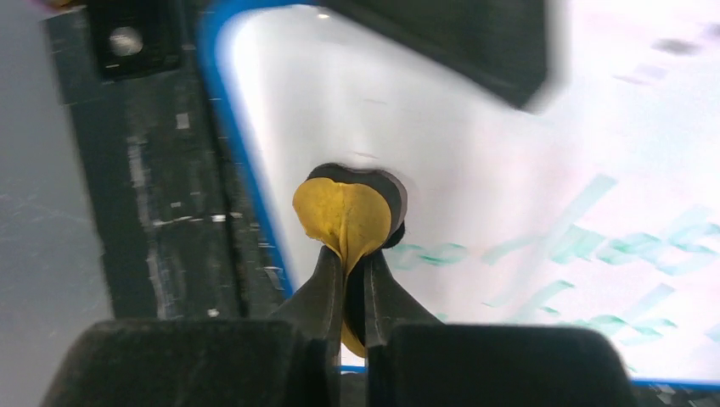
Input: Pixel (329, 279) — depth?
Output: 10.5 centimetres
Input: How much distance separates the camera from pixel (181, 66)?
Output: 26.6 centimetres
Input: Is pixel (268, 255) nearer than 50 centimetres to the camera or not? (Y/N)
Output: Y
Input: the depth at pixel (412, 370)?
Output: 3.2 centimetres
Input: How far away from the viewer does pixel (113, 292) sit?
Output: 30.7 centimetres
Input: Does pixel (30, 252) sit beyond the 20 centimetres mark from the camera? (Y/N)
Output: Y
